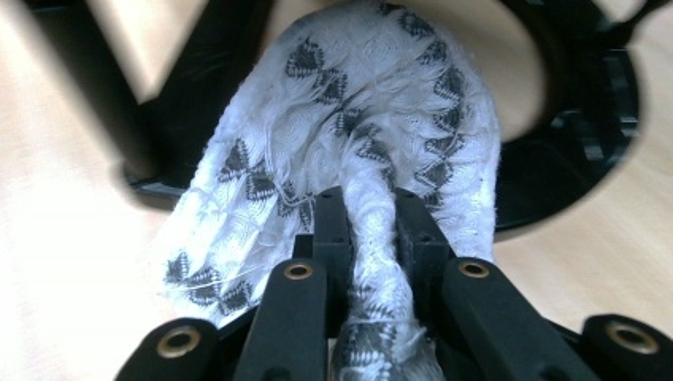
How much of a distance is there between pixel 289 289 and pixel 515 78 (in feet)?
0.624

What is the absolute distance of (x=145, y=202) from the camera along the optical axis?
0.423 feet

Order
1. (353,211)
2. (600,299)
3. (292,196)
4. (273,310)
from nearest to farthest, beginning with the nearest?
(273,310), (353,211), (292,196), (600,299)

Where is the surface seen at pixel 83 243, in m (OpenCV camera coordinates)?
(-0.088, 0.019, 0.120)

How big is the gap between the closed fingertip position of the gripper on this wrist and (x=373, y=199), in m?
0.021

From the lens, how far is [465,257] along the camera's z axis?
73 millimetres

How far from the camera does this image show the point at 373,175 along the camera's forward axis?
9.8 cm

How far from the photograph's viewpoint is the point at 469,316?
2.31 inches

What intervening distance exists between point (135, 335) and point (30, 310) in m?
0.034

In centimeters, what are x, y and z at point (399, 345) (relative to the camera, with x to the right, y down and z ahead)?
(1.3, 3.1, 7.0)

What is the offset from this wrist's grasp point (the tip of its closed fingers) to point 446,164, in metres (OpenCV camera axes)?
(0.028, -0.015, 0.002)

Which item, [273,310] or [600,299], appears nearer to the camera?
[273,310]

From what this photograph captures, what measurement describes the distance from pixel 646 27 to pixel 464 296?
29.6 centimetres

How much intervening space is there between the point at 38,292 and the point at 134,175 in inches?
1.93

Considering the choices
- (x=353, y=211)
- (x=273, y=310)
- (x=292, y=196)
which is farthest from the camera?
(x=292, y=196)

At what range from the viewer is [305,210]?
0.369ft

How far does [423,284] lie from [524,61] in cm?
18.6

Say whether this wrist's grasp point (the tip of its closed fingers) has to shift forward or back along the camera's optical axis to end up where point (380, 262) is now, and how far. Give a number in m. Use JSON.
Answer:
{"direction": "back", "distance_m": 0.032}

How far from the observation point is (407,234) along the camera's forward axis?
0.264 ft

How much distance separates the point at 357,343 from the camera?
7.0 centimetres

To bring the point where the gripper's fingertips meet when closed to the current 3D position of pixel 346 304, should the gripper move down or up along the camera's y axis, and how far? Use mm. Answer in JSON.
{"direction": "down", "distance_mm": 19}

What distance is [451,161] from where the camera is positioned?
0.115 metres

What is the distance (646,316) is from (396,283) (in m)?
0.129

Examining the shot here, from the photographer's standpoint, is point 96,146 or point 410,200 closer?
point 410,200

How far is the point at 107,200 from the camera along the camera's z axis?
12.9 cm

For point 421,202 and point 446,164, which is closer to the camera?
point 421,202

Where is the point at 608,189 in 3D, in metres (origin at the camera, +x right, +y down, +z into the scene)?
(0.130, 0.000, 0.164)
